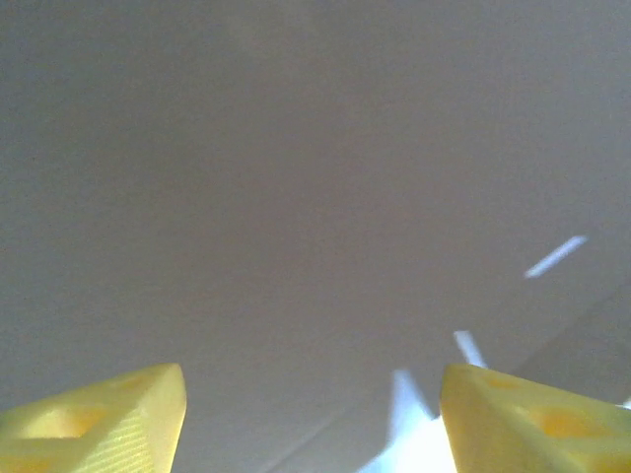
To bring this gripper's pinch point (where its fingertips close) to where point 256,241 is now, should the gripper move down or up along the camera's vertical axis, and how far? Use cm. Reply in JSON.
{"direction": "up", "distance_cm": 3.3}

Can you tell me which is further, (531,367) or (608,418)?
(531,367)

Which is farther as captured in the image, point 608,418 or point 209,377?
point 209,377

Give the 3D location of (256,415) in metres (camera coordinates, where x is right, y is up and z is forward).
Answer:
(-0.033, -0.109, 0.236)

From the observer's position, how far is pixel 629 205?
0.41m

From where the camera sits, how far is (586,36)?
0.28 meters

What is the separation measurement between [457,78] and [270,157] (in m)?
0.13

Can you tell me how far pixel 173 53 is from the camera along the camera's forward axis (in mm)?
152

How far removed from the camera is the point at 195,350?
200 mm

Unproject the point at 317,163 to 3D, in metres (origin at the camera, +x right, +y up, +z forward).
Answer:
(0.004, 0.039, 0.201)

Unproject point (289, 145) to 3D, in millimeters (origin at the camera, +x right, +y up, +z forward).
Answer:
(-10, 45, 190)

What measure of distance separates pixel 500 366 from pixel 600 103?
0.831ft

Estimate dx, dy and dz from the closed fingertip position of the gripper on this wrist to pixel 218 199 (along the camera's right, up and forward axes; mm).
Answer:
(-43, 53, 88)

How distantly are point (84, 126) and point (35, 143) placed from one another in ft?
0.06

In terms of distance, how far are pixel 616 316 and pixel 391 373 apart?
403 mm

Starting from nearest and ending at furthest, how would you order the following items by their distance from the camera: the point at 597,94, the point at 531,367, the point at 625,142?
1. the point at 597,94
2. the point at 625,142
3. the point at 531,367

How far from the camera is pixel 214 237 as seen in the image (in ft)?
0.61

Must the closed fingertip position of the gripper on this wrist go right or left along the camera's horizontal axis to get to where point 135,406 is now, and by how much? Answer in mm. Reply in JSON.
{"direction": "left", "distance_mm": 32}

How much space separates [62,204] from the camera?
5.87 inches

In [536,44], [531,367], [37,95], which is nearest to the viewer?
[37,95]

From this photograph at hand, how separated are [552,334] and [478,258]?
20.0cm

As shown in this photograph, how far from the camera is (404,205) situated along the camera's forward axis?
0.24 m

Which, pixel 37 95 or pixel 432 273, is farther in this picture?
pixel 432 273

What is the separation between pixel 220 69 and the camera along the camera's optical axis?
0.16 metres

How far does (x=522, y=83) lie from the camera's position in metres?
0.26

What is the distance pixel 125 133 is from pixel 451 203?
0.20 m

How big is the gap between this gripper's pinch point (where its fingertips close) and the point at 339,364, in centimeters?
17.5
